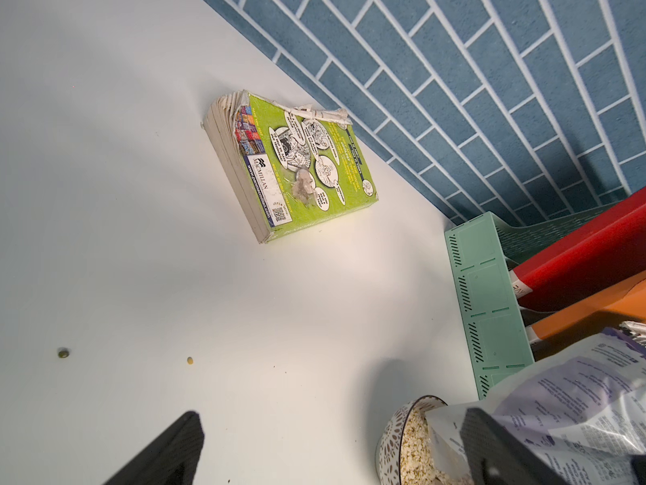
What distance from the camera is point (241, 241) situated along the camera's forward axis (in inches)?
10.04

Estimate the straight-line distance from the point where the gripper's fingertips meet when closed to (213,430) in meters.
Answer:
0.14

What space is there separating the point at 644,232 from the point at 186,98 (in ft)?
1.80

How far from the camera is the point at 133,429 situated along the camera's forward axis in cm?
16.5

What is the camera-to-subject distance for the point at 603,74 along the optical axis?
353 mm

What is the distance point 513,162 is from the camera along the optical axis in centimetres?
47.2

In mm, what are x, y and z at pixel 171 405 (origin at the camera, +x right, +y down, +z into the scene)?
(-101, 103, 180)

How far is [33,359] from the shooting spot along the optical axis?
0.15 meters

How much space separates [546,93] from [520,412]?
0.40 meters

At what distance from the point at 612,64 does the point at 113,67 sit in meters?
0.55

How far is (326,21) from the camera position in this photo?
0.36 metres

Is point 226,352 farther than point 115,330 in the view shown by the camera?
Yes

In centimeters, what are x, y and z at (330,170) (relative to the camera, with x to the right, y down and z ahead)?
(1.0, -7.6, 32.1)

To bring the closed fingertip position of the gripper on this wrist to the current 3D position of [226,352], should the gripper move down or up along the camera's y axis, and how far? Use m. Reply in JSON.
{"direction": "down", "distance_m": 0.025}

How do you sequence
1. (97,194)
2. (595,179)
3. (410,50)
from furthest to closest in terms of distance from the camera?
(595,179) → (410,50) → (97,194)

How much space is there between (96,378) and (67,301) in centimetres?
4.8

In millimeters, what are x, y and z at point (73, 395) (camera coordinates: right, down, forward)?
(-143, 82, 157)

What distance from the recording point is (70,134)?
207mm

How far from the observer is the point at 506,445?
6.7 cm

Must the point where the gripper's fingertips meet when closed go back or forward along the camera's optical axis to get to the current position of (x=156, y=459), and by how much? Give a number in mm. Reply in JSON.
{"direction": "back", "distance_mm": 23}

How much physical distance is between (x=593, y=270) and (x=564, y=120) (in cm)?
21.3

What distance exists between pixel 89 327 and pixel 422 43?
44.0 centimetres

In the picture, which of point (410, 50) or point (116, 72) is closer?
point (116, 72)

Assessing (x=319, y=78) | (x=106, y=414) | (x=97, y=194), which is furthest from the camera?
(x=319, y=78)

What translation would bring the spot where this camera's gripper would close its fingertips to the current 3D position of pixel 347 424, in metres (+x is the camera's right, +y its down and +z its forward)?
(0.020, 0.109, 0.161)

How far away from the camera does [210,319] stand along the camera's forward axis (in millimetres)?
216

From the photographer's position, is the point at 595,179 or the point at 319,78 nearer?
the point at 319,78
